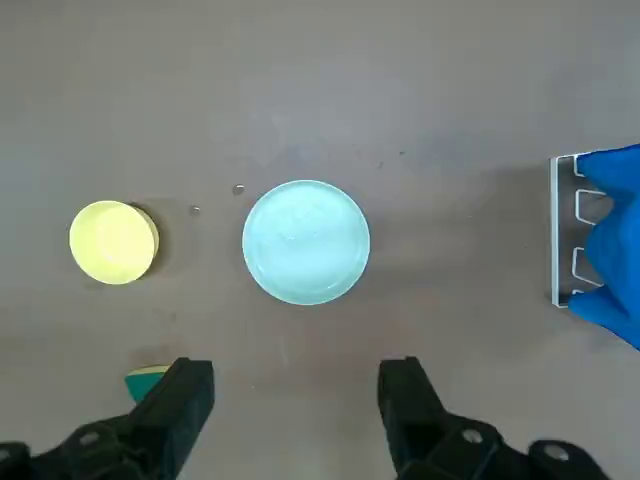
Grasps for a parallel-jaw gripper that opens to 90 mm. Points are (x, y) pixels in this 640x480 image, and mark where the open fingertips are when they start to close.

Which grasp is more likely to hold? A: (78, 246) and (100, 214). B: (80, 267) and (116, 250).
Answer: B

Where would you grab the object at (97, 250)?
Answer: [[68, 226], [109, 235]]

